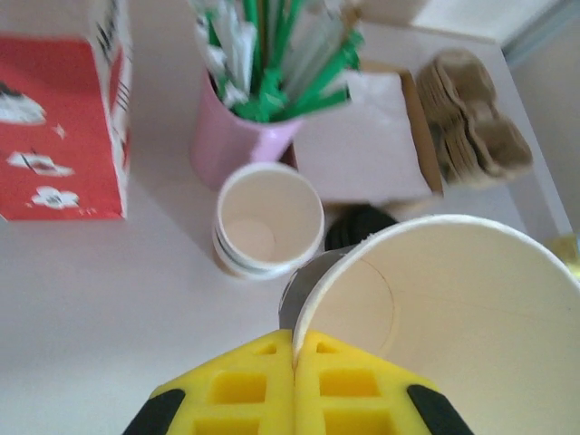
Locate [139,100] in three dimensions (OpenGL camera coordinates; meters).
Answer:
(-0.188, 0.145, -0.438)

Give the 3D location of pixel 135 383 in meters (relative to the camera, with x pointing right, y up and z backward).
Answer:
(-0.152, -0.163, -0.346)

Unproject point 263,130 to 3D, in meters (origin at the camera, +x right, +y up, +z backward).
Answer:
(-0.024, 0.075, -0.307)

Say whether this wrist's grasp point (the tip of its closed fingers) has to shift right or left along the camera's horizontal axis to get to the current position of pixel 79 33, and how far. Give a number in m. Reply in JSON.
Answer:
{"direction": "left", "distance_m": 0.096}

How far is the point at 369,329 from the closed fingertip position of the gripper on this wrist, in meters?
0.077

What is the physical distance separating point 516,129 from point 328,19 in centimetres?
40.0

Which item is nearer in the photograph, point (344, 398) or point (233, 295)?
point (344, 398)

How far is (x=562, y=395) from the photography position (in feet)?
0.339

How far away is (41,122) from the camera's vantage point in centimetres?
21.4

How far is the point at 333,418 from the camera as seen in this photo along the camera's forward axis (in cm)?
5.8

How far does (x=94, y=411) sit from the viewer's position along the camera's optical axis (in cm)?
32.8

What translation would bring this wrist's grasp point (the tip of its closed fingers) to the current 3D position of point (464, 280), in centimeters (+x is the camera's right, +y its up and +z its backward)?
(5.9, 1.3, -3.1)

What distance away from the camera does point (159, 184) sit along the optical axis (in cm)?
41.5

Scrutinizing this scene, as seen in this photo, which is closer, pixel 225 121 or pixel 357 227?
pixel 225 121

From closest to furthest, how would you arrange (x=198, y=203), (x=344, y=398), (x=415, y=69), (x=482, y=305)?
(x=344, y=398) → (x=482, y=305) → (x=198, y=203) → (x=415, y=69)

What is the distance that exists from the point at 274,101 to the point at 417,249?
16.5 cm

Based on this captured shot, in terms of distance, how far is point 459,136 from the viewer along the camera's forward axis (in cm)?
51.3

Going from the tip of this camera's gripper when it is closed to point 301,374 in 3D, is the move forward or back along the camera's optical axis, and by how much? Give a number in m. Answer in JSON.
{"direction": "back", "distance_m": 0.025}

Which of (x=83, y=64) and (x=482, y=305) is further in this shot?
(x=83, y=64)

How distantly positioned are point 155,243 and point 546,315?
36.6cm

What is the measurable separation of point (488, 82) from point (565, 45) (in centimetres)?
28.8

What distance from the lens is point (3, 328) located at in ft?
1.064

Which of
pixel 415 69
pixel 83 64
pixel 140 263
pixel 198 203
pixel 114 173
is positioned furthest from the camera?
pixel 415 69

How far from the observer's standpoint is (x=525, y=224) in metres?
0.608

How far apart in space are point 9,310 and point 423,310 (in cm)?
37.0

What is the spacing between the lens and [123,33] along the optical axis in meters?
0.235
